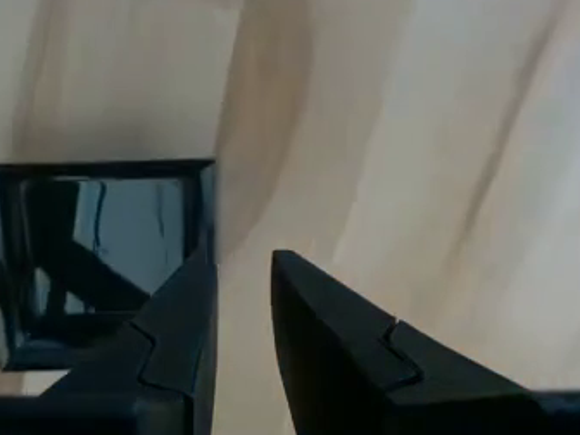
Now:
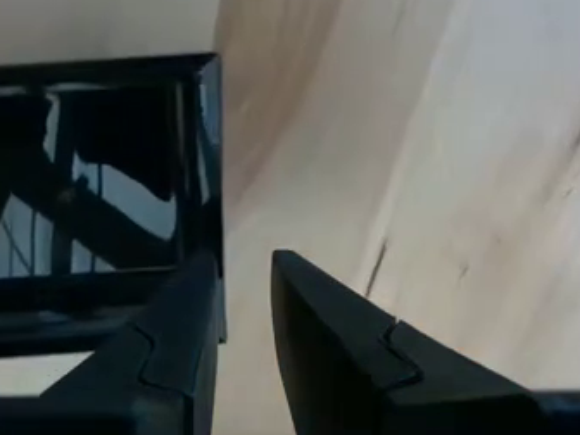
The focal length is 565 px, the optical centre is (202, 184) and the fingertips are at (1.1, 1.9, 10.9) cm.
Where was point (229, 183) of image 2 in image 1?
[223, 247]
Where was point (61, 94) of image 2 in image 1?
[111, 181]
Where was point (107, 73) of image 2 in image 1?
[140, 170]
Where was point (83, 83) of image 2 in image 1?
[124, 176]
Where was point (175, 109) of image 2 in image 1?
[185, 198]
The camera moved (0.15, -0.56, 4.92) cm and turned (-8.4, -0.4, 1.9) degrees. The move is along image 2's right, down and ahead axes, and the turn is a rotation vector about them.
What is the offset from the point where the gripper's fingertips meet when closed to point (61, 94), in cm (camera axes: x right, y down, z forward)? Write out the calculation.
In image 1: (111, 181)
Lens distortion: small
With the camera's turn undone = (111, 181) rotated by (8.4, 0.4, -1.9) degrees = (113, 101)
Disparity in x = 113 − 61 = 52 px
Pixels from centre = 113 − 202 = -89 px
Depth = (focal length × move right − pixels from centre × move ahead) ÷ disparity = (565 × 0.15 − (-89) × 4.92) ÷ 52 = (84.75 − (-437.88)) ÷ 52 = 522.63 ÷ 52 = 10.1 cm
Right of the camera = (x − centre x) × depth ÷ focal length = (61 − 202) × 10.1 ÷ 565 = -2.5 cm
Down from the camera = (y − centre y) × depth ÷ focal length = (94 − 184) × 10.1 ÷ 565 = -1.6 cm
Offset = (right, down, depth) − fingertips = (-2.5, -1.6, 10.1) − (1.1, 1.9, 10.9) = (-3.6, -3.5, -0.8) cm
Would closing now pinch that exact spot? no
